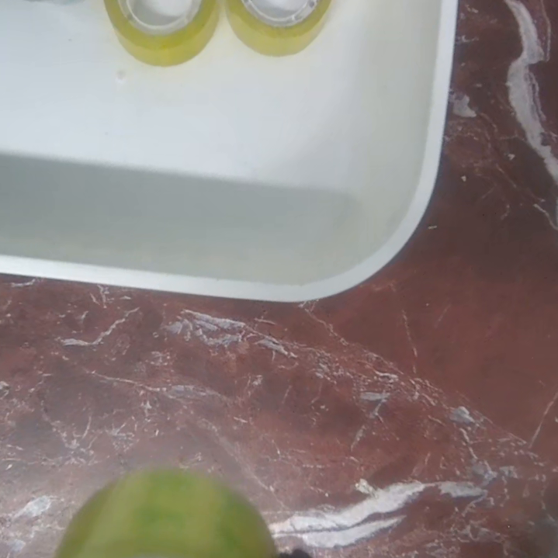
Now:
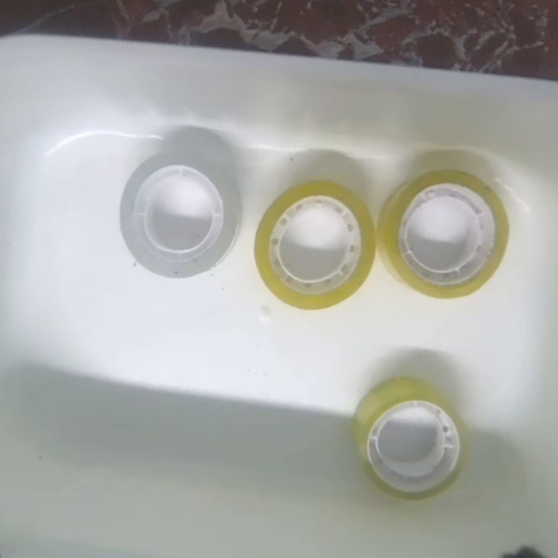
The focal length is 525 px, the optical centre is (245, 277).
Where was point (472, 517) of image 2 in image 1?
[320, 251]
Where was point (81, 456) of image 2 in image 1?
out of view
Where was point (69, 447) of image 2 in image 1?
out of view
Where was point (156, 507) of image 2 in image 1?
[8, 246]
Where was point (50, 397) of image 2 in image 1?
out of view
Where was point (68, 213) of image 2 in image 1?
out of view
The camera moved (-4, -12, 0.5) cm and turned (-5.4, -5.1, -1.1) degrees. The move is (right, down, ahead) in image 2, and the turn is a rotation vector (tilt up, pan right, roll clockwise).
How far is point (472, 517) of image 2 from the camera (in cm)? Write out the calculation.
Match in image 1: (320, 251)
Lens distortion: small, but non-square pixels can throw off triangulation
Estimated depth: about 21.0 cm
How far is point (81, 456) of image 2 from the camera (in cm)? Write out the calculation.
Match in image 1: out of view, so can't triangulate
Estimated depth: about 23.1 cm
